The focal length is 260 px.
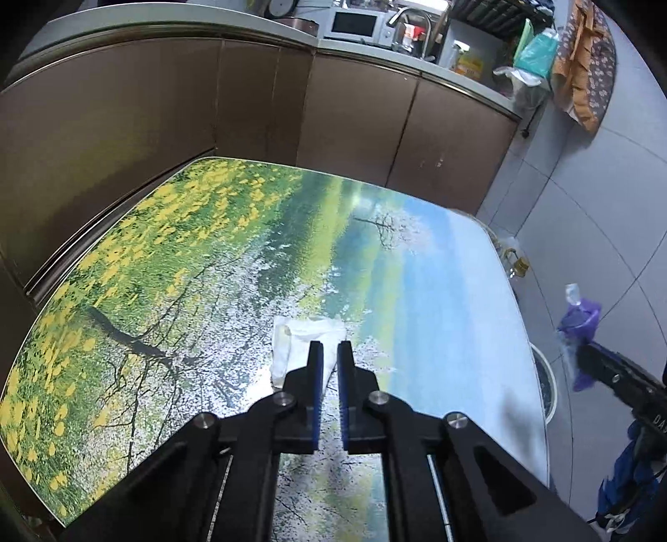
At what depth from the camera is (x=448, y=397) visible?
0.192m

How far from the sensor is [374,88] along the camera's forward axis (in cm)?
81.7

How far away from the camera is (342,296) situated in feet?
0.822

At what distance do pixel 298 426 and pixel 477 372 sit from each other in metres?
0.217

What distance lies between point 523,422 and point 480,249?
0.282 metres

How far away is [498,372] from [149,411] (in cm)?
32.3

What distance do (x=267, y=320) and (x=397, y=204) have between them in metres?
0.299

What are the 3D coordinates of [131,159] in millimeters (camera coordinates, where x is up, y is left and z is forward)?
(226, 370, 328)

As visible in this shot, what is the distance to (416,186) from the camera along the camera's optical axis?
3.502 ft

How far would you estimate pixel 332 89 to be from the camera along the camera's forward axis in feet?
2.836

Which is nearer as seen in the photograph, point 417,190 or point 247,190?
point 247,190

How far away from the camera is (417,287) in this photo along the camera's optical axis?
27.9cm

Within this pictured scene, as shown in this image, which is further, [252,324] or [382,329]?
[382,329]

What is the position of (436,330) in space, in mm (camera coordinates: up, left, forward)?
(-50, -108, 242)

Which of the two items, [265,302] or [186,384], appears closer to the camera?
[186,384]

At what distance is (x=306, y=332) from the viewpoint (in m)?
0.211

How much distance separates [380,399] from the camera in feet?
0.250

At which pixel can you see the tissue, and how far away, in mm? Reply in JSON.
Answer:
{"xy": [300, 338], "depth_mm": 206}
